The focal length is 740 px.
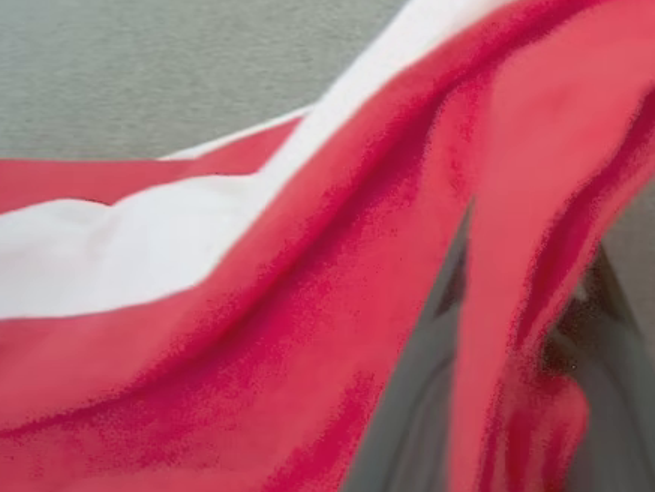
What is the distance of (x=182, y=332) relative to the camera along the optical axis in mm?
159

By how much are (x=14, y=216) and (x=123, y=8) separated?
0.086 metres

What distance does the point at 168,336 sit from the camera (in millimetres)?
159

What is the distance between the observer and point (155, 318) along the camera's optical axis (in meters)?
0.166

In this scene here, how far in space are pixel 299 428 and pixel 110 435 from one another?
1.55 inches

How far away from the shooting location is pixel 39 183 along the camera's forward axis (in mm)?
207

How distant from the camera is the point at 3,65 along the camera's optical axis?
0.262 m

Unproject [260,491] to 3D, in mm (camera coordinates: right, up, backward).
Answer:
(-10, -41, -141)

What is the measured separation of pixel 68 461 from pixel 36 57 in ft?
0.466

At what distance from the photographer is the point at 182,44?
0.230 metres

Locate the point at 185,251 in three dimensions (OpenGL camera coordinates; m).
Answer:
(-0.029, 0.000, -0.173)

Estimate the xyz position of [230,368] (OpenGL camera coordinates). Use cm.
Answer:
(-1.7, -2.2, -15.6)

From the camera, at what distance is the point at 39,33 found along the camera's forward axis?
0.265 meters

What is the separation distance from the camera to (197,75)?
22.0 centimetres

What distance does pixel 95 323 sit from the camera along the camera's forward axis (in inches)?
6.89
